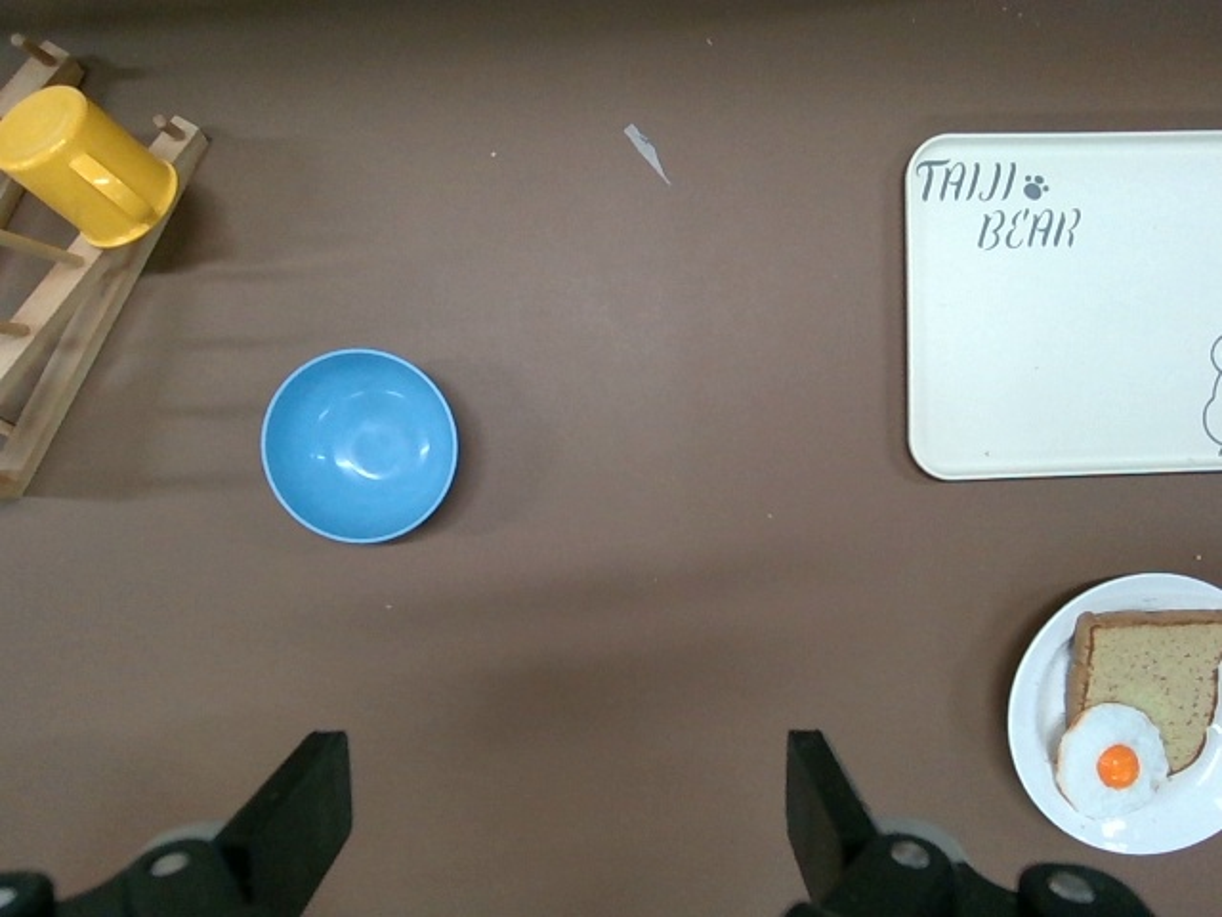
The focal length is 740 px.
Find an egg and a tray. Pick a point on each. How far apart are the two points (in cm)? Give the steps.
Egg: pixel (1110, 753), depth ≈ 55.5 cm
Tray: pixel (1066, 249), depth ≈ 57.1 cm
Difference across the image ≈ 38.7 cm
Depth difference = 57.1 − 55.5 = 1.6 cm
Total distance = √(difference across the image² + depth difference²) = √(38.7² + 1.6²) = 38.7 cm
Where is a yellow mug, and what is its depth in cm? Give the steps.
Location: (65, 151)
Edges: (50, 207), (117, 124)
Size in pixels = √((117 − 50)² + (207 − 124)²) = 107 px
Actual size ≈ 6.8 cm
Depth = focal length × actual size / size in pixels = 740 × 6.8 / 107 = 47.0 cm
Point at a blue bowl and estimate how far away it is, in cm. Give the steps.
Location: (358, 428)
Edges: (262, 446), (457, 446)
Size in pixels = 457 − 262 = 195 px
Actual size ≈ 13.3 cm
Depth = focal length × actual size / size in pixels = 740 × 13.3 / 195 = 50.5 cm
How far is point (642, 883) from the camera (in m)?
0.58
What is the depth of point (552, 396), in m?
0.56
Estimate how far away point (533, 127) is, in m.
0.55
